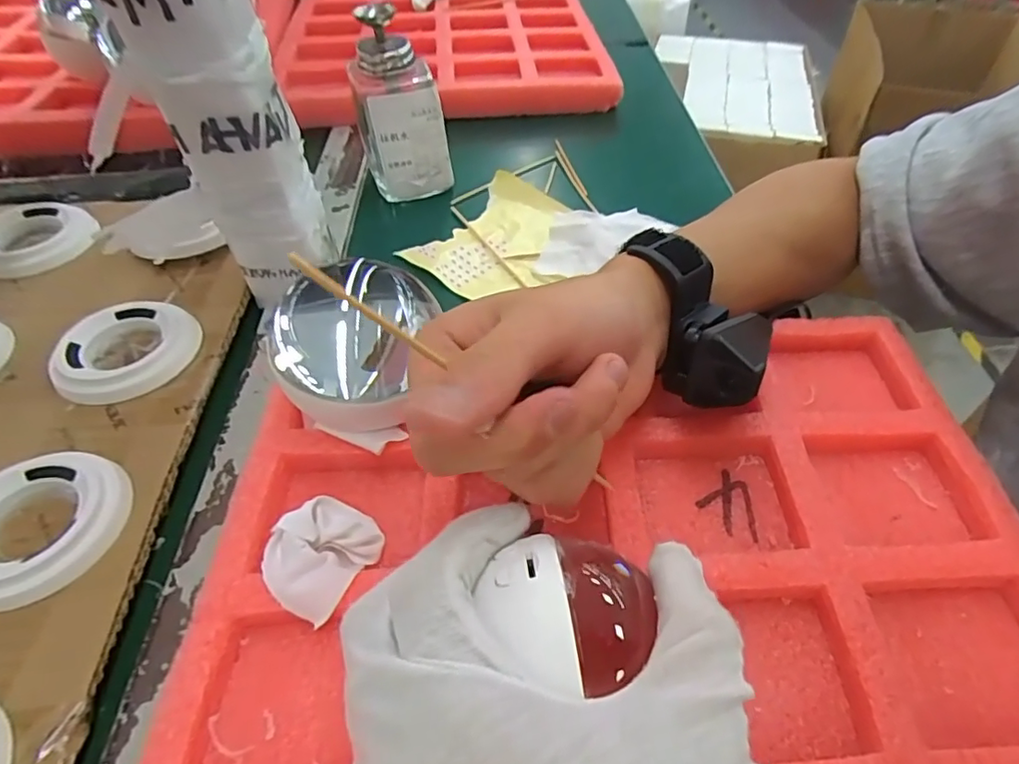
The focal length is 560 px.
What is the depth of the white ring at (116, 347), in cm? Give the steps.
Edge pixels: (50, 382), (198, 322)
Real size ~ 8.9 cm
Size in pixels = sqrt((198 - 50)**2 + (382 - 322)**2) = 160 px
Depth = focal length * real size / size in pixels = 560 * 8.9 / 160 = 31.1 cm
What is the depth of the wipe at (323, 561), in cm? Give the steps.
Edge pixels: (360, 511), (280, 605)
Real size ~ 4.9 cm
Size in pixels = sqrt((360 - 280)**2 + (605 - 511)**2) = 123 px
Depth = focal length * real size / size in pixels = 560 * 4.9 / 123 = 22.3 cm
